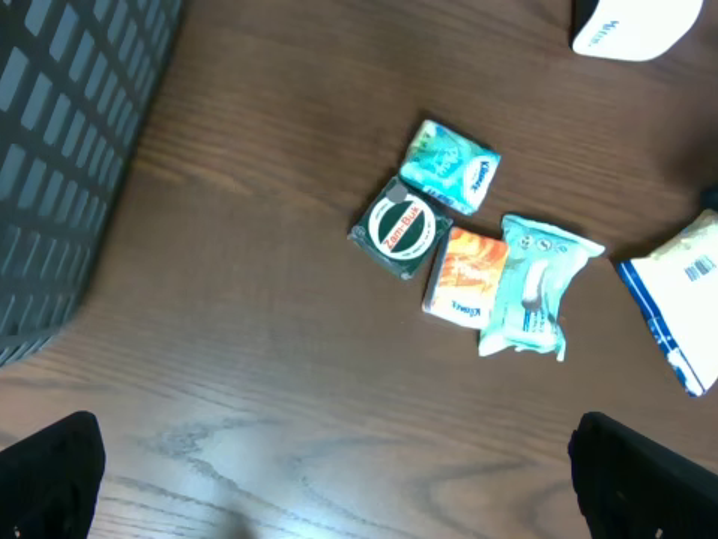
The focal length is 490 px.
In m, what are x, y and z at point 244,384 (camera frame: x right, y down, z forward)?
(-0.097, 0.096, 0.403)

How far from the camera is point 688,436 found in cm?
45.1

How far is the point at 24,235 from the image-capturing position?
244mm

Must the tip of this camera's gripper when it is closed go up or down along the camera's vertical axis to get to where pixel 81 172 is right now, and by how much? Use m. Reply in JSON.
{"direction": "up", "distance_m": 0.093}

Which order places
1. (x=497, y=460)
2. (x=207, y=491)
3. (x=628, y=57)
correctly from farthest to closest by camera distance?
(x=628, y=57)
(x=497, y=460)
(x=207, y=491)

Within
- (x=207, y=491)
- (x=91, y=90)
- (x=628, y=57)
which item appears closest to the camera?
(x=91, y=90)

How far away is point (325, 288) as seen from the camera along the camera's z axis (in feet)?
1.37

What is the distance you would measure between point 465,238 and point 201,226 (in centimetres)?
22.3

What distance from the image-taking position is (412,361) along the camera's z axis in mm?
423

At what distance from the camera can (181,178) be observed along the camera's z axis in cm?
40.9

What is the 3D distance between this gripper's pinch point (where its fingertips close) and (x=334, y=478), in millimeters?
343

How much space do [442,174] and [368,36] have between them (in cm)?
14.9

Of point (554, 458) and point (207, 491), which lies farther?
point (554, 458)

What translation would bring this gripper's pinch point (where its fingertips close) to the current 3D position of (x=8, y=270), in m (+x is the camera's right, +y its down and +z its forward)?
(-0.176, -0.033, 0.145)

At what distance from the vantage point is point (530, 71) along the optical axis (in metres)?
0.46

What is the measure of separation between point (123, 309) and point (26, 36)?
245 millimetres

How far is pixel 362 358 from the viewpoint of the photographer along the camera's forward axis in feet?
1.37

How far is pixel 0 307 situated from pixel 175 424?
7.41 inches

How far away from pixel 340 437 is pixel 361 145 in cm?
25.3

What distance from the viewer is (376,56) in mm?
441

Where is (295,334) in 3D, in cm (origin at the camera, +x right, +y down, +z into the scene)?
(-5.5, 5.5, 41.2)

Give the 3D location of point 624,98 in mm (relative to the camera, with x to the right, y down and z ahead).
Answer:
(249, -162, 469)

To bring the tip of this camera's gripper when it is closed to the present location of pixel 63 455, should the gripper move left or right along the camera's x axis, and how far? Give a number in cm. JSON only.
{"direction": "left", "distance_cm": 4.4}

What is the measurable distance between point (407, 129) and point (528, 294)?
0.583 ft

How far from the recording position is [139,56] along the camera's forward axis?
323mm

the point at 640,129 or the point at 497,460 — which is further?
the point at 640,129
